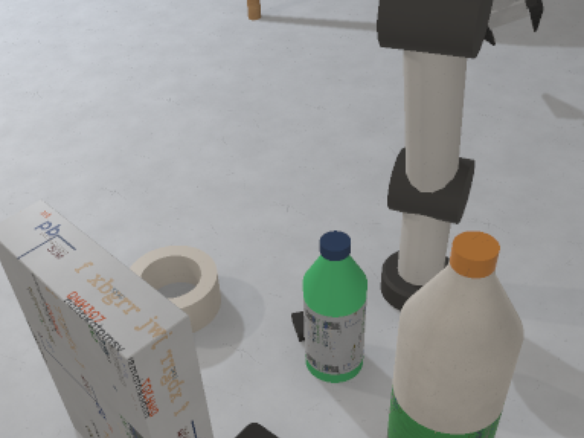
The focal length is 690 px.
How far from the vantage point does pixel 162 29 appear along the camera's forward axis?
58.92 inches

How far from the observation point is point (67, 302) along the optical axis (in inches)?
18.73

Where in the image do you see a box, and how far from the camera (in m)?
(119,367), 0.457 m

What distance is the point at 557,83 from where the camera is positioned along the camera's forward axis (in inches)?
48.75

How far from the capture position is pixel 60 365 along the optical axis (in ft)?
1.987

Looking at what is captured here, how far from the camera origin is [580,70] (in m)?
1.266

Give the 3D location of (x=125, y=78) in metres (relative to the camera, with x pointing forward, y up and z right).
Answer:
(1.337, 0.272, -0.324)

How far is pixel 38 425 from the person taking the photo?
729mm

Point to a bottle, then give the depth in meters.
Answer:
(334,312), 0.692 meters

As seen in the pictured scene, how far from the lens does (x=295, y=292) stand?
87.6cm

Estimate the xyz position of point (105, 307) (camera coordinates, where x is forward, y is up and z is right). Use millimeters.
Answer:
(471, -62, -130)

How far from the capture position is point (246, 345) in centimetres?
81.0
